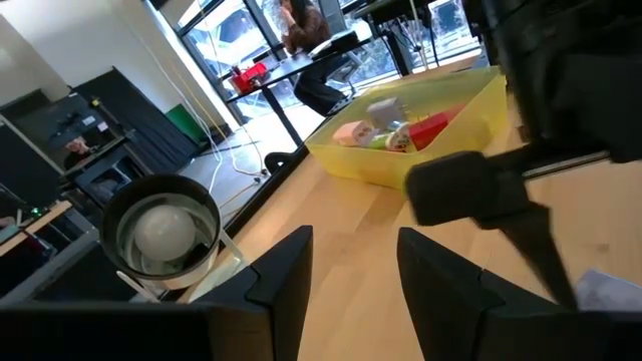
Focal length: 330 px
[request] Work out which of the surface at (41, 17) and the surface at (395, 213) is closer to the camera.
[reply] The surface at (395, 213), I think.
[request] Say which is more distant from the camera: the surface at (425, 263) or the surface at (47, 138).
[reply] Looks like the surface at (47, 138).
[request] The surface at (66, 51) or the surface at (339, 227): which one is nearer the camera?
[reply] It's the surface at (339, 227).
